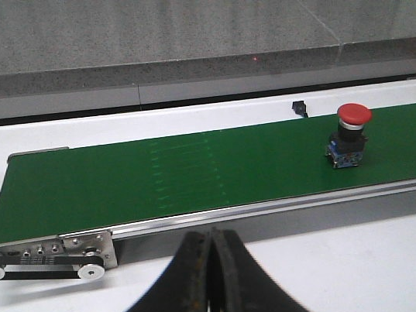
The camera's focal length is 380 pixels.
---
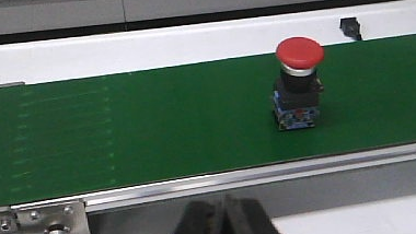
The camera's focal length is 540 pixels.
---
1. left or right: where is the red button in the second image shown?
right
